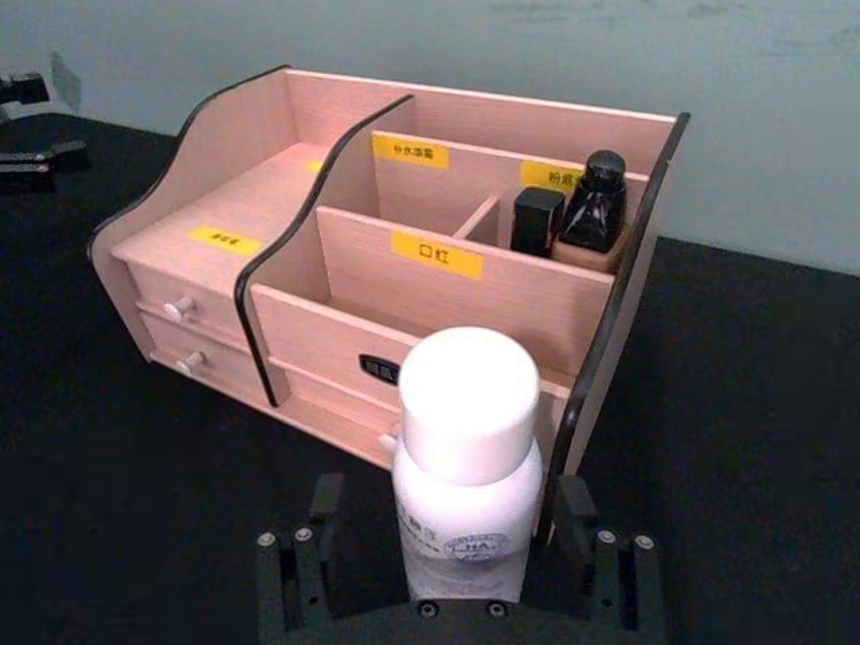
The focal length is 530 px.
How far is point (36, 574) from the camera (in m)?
0.243
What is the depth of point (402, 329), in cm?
29.6
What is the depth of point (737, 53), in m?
0.348
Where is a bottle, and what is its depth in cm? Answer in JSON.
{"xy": [466, 473], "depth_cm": 13.3}
